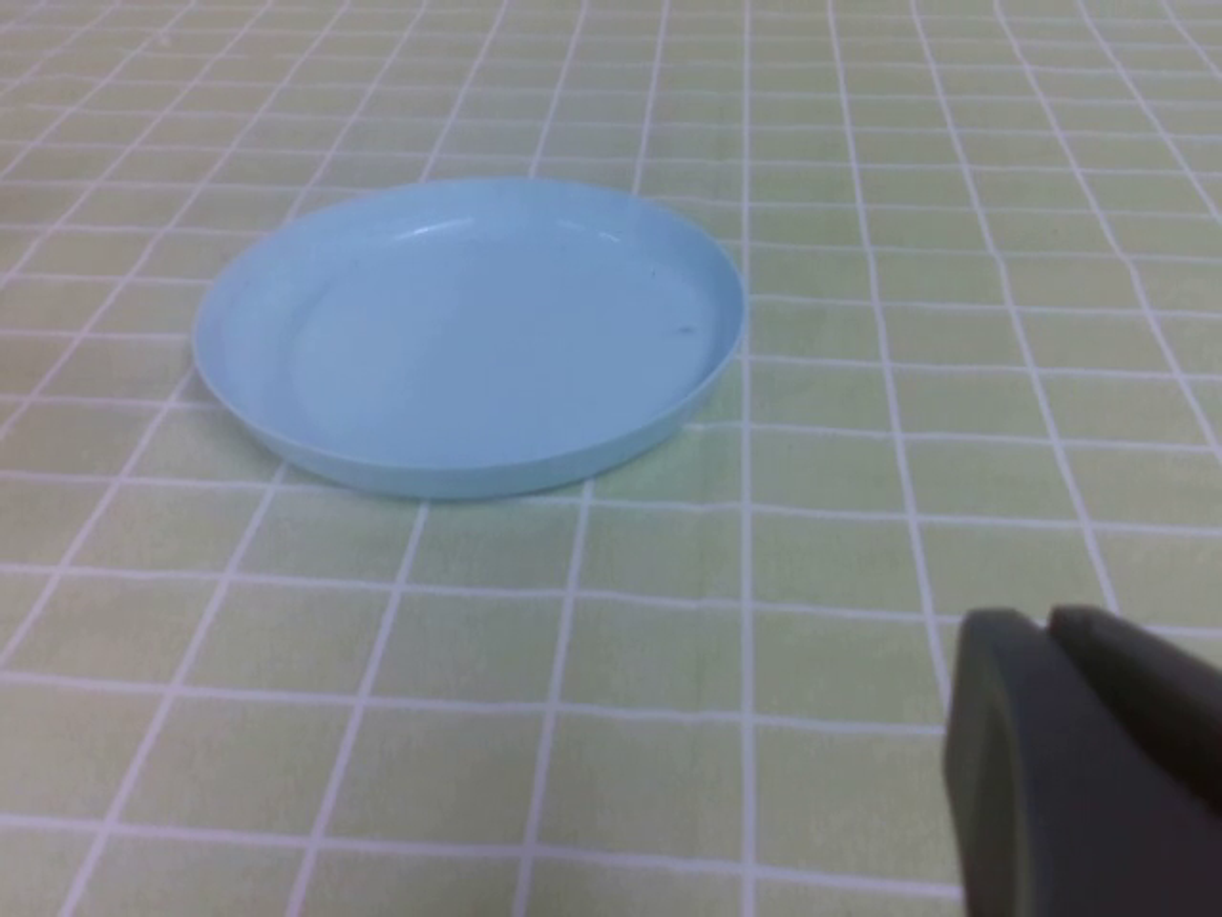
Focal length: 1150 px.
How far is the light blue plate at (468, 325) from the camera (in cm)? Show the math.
Physical size ≈ 18.9 cm
Edges: (193, 340), (739, 340)
Size in pixels = 739 - 193 = 546 px
Depth = focal length * physical size / size in pixels = 1150 * 18.9 / 546 = 39.8 cm
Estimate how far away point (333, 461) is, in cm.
35.2
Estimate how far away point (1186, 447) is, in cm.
37.8
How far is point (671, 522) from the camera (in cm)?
35.2
